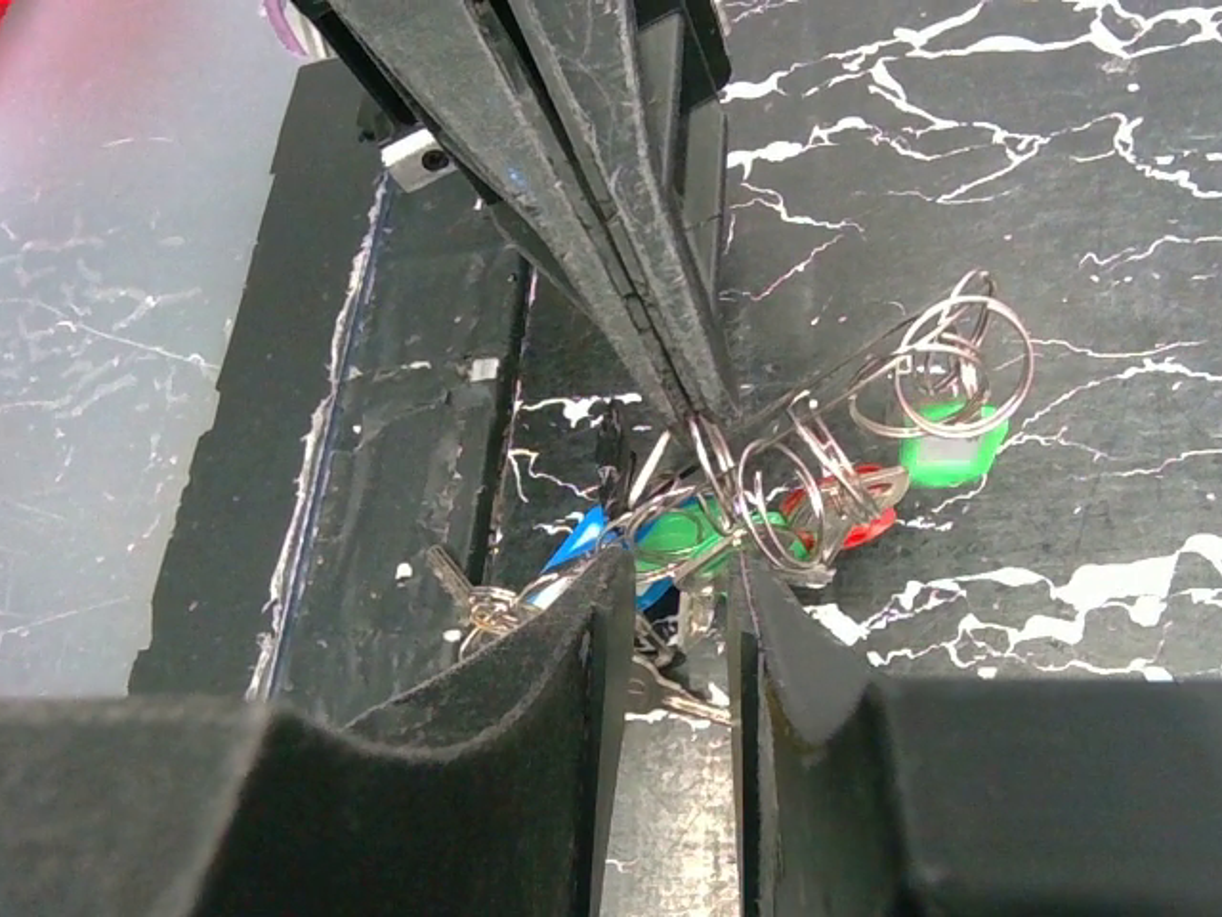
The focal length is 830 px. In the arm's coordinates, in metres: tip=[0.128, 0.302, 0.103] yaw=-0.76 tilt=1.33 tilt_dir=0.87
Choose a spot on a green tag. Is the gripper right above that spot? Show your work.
Green tag: at (946, 463)
Where the gripper would land: (761, 666)
Gap right in the image ≈ 0.055 m
Gap up in the image ≈ 0.052 m
Image right, in the arm's axes = (cos(yaw), sin(yaw)) = (cos(-0.76), sin(-0.76)) = (0.725, -0.689)
Image up, in the arm's axes = (-sin(yaw), cos(yaw)) = (0.689, 0.725)
Move = gap right × image right + gap up × image up = 0.055 × (0.725, -0.689) + 0.052 × (0.689, 0.725) = (0.076, 0.000) m
Target = tip + move = (0.128, 0.302) + (0.076, 0.000) = (0.204, 0.302) m
Length of the move = √(0.076² + 0.000²) = 0.076 m
Lined up (within 0.02 m)? 0.076 ≥ 0.02, so no
